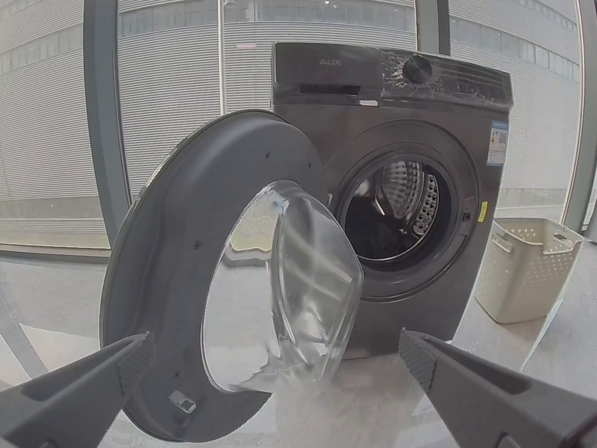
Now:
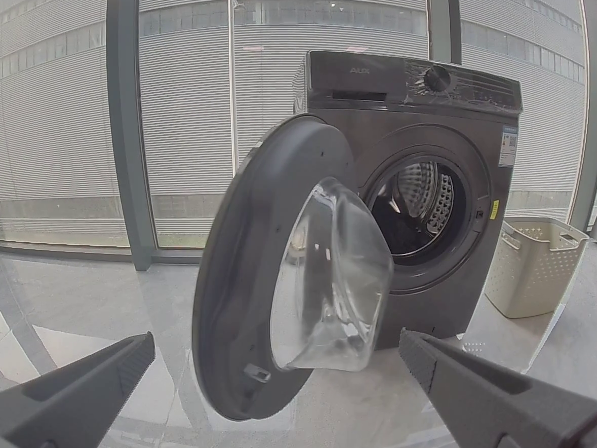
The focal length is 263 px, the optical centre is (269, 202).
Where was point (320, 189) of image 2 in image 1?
[269, 194]
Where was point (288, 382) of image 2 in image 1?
[238, 404]
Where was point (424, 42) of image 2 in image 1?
[413, 38]
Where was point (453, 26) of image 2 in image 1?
[441, 21]
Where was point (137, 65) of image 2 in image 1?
[116, 64]
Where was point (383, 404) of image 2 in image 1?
[361, 416]
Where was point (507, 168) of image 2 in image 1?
[496, 167]
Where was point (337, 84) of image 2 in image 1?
[306, 78]
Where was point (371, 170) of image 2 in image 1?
[345, 170]
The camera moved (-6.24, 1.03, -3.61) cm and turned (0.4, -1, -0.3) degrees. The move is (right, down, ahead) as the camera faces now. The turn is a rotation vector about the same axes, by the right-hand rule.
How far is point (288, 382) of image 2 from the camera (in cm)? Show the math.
Match in image 1: (238, 404)
Lens distortion: too large to triangulate
Depth by eye ≈ 32.1 cm
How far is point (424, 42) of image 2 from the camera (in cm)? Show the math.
Match in image 1: (413, 38)
Lens distortion: too large to triangulate
Depth by eye ≈ 102.2 cm
